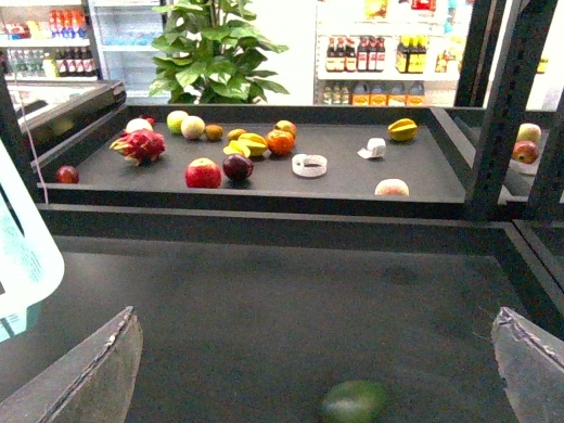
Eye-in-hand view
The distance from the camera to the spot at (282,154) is 132.8 cm.
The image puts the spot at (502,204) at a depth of 92.8 cm.
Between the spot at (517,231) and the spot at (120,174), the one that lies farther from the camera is the spot at (120,174).
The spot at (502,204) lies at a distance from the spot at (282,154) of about 63.6 cm.
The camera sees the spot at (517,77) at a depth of 75.6 cm.
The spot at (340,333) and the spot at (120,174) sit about 85.1 cm from each other.
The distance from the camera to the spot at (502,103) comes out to 78.3 cm.
